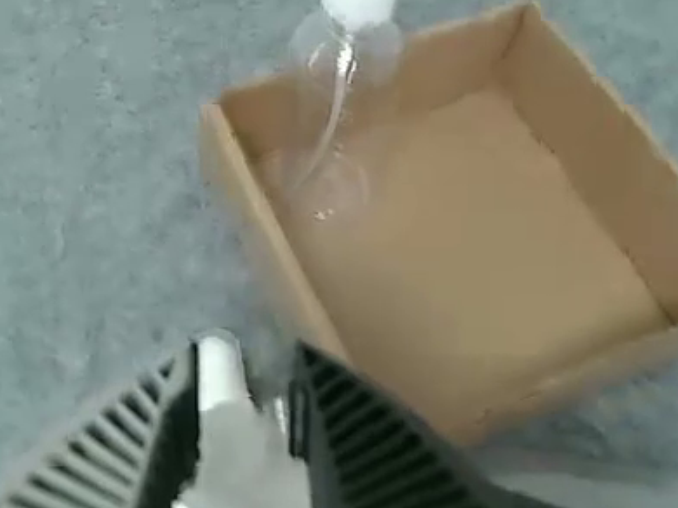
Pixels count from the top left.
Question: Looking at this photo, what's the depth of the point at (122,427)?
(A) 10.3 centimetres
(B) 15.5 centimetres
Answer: A

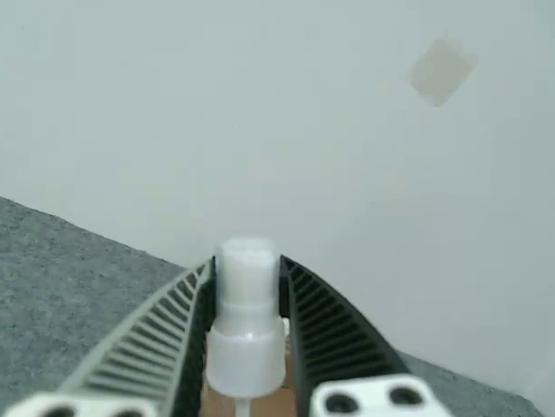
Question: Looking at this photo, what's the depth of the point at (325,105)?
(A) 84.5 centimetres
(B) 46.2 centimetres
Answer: B

